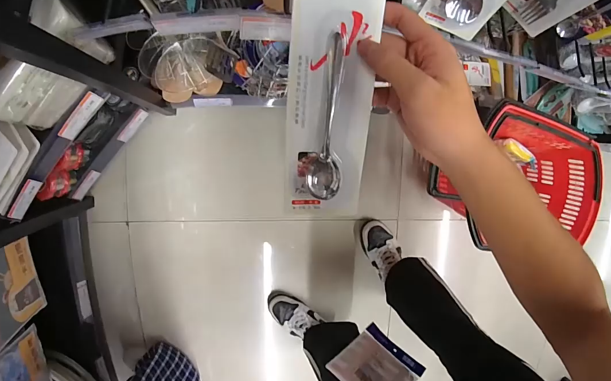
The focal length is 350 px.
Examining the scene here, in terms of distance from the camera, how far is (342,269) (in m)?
1.024

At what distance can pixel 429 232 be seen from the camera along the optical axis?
0.983 m

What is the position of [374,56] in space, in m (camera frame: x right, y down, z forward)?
(0.045, -0.094, 0.229)

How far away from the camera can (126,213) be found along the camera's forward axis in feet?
2.921

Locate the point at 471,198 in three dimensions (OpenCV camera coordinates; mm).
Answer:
(133, 5, 260)

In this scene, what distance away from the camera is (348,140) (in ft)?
0.913

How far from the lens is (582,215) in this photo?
755 mm

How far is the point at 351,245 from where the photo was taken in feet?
3.298

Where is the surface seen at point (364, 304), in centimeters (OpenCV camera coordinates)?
(16.9, 33.3, 98.2)

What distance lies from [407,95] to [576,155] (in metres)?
0.858

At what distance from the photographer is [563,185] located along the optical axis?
832 mm

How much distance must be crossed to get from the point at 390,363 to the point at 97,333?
0.785 metres

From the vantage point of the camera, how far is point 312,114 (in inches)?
10.59

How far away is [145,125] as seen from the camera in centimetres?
88.4
